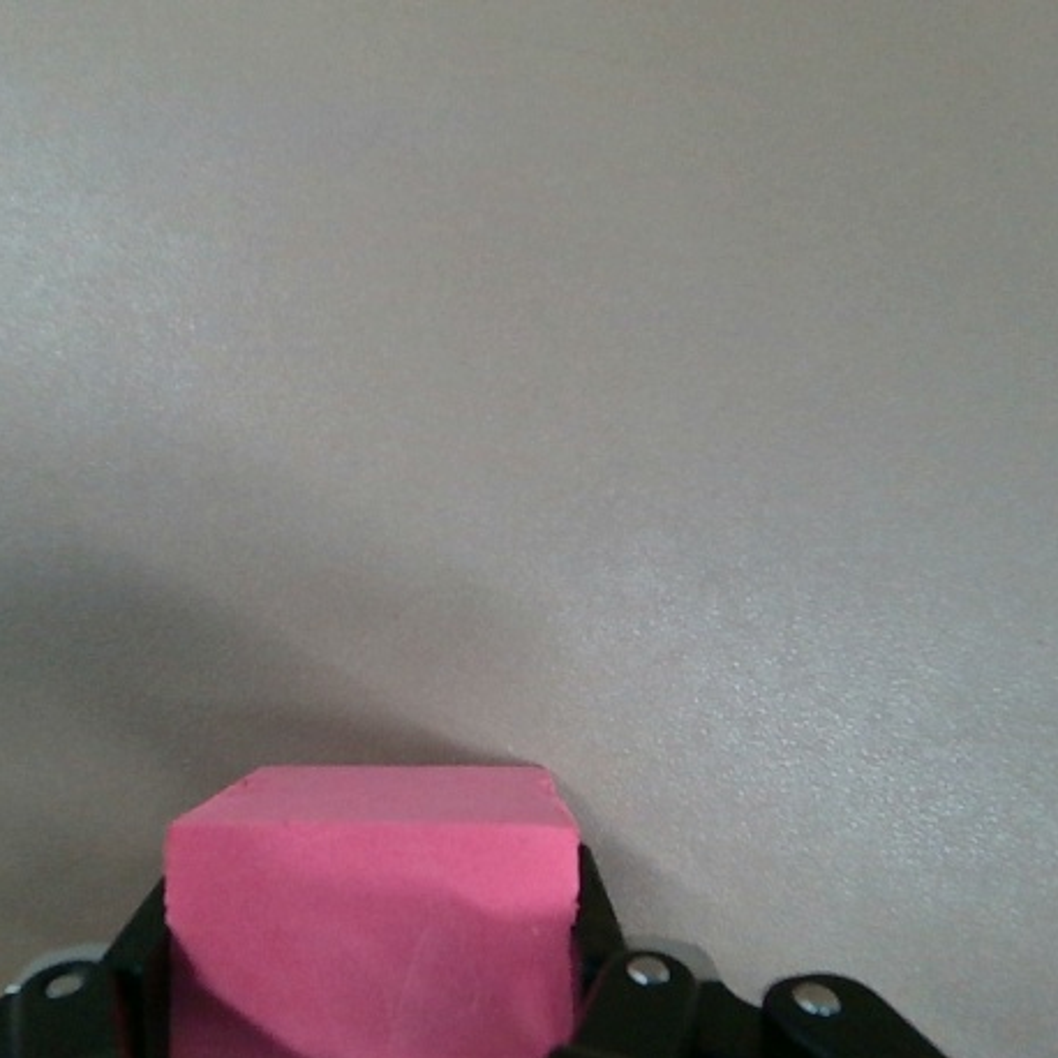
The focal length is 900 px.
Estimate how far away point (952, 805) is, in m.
0.180
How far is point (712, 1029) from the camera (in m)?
0.108
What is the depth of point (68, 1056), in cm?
9.4
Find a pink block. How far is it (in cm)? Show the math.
Position in the image: (370, 918)
Edge pixels: (174, 937), (569, 937)
Size in the image = 569 - 174 = 395 px
Real size ≈ 5.7 cm
Depth = focal length * real size / size in the image = 900 * 5.7 / 395 = 13.0 cm
